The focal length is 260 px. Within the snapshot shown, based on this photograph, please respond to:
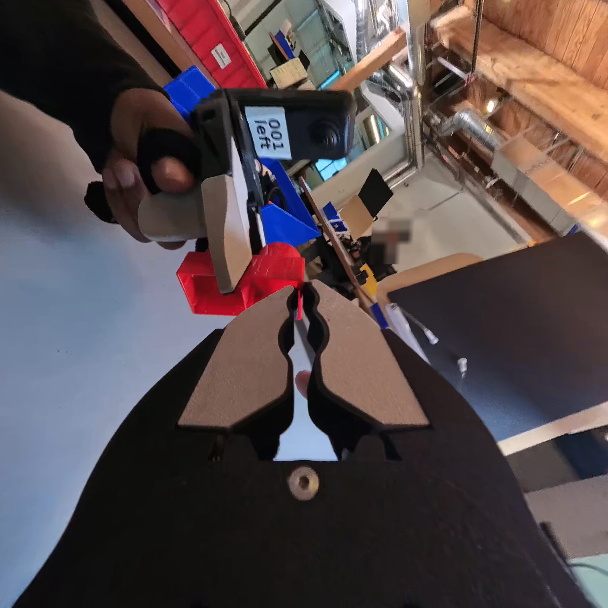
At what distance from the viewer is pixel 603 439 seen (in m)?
3.407

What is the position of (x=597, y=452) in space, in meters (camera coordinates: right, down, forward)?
(3.937, 1.989, 3.419)

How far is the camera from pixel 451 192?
15.351 ft

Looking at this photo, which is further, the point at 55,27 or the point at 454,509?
the point at 55,27

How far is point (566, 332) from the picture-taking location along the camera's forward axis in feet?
1.430

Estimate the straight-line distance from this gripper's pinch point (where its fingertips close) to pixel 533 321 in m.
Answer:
0.510

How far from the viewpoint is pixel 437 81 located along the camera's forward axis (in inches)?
157.31

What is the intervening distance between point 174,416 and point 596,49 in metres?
4.153

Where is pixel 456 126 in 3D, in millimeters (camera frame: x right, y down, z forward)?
(2066, -2409, 3456)

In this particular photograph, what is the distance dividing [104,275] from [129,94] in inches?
4.75

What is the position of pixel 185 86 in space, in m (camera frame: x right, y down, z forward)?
(-0.160, -0.291, 0.342)

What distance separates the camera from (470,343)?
0.443 m

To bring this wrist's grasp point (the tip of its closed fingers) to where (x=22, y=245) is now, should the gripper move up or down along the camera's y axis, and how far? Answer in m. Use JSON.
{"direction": "up", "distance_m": 0.027}

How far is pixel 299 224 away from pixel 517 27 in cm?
445.7

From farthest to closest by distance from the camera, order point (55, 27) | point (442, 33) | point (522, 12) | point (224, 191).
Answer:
point (442, 33) → point (522, 12) → point (55, 27) → point (224, 191)

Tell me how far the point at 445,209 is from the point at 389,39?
2653 millimetres

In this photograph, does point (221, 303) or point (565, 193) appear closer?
point (221, 303)

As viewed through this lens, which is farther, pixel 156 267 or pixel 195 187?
pixel 156 267

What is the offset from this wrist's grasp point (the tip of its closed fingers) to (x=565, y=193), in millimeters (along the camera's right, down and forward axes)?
(2542, -1060, 2333)

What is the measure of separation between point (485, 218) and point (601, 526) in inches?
168.59

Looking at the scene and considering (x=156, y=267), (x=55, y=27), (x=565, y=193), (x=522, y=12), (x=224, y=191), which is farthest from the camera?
(x=522, y=12)

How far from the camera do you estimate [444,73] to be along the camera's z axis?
388.4cm

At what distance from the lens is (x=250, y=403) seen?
6.9cm

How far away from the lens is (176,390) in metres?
0.072

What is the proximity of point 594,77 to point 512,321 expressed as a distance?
3.768m

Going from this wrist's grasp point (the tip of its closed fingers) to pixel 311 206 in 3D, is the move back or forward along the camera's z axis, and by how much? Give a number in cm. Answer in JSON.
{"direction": "forward", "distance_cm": 214.5}

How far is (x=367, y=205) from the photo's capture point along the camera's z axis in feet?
6.878
